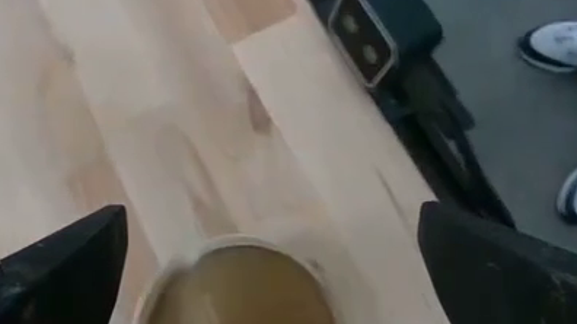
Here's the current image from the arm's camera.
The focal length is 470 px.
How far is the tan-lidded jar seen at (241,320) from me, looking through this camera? 128 mm.
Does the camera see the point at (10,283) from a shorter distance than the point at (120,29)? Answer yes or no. Yes.
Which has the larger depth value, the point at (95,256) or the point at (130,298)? Probably the point at (130,298).
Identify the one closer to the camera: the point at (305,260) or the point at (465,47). The point at (305,260) is closer.
